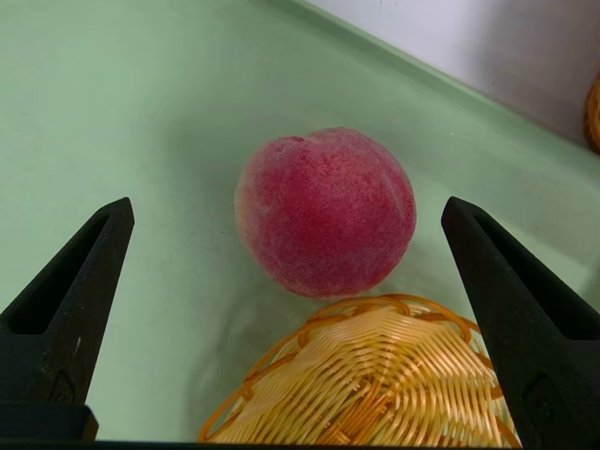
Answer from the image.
Input: The pink-red peach is how far from the camera?
Output: around 13.4cm
Input: To grasp the pink-red peach, what opening width is needed?
Output: around 6.6cm
Input: Guess how far the small yellow wicker dish is from the lens.
Output: around 18.8cm
